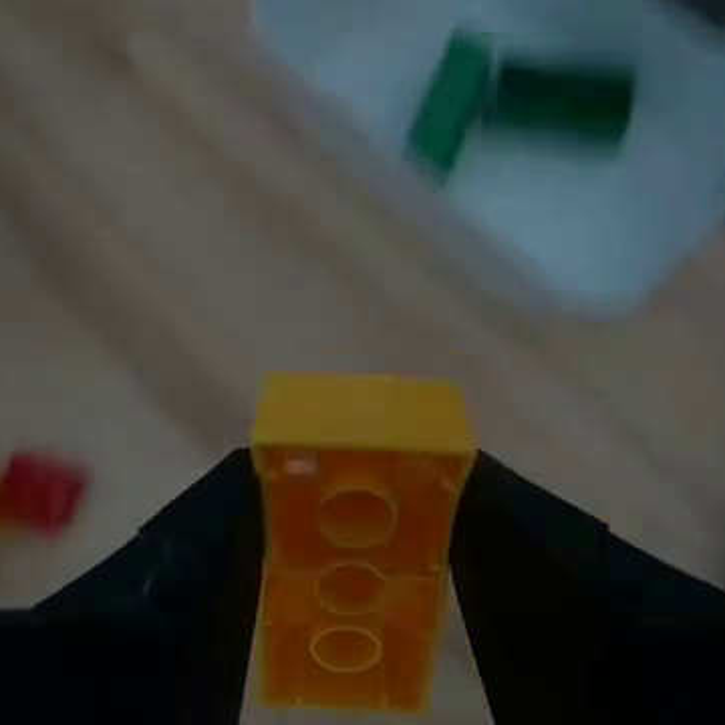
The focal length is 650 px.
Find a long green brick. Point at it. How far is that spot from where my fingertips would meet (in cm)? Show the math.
Where the fingertips would meet: at (359, 476), depth ≈ 10.9 cm
Long green brick: at (456, 97), depth ≈ 29.6 cm
Ahead = object depth − fingertip depth = 29.6 − 10.9 = 18.7 cm
Right of the fingertips ≈ 6.3 cm
Down from the fingertips ≈ -14.0 cm
Total distance = √(ahead² + right² + down²) = √(18.7² + 6.3² + (-14.0)²) = 24.2 cm
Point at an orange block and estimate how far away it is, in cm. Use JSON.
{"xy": [361, 476], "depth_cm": 9.9}
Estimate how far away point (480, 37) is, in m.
0.337
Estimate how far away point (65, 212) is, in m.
0.341
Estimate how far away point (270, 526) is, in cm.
10.3
